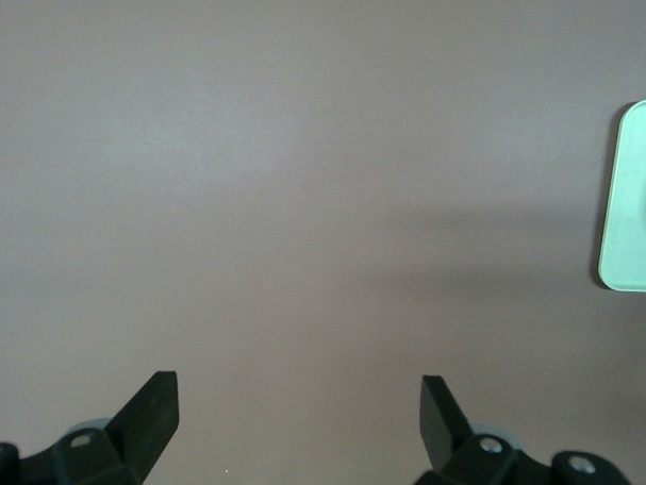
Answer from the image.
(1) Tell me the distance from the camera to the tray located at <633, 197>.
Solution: About 570mm.
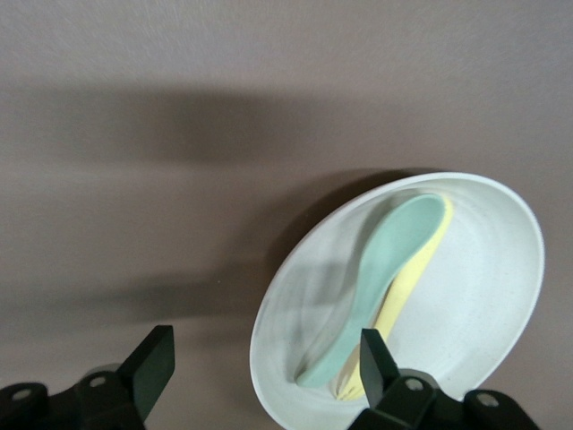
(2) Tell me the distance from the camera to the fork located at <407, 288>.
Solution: About 223mm.
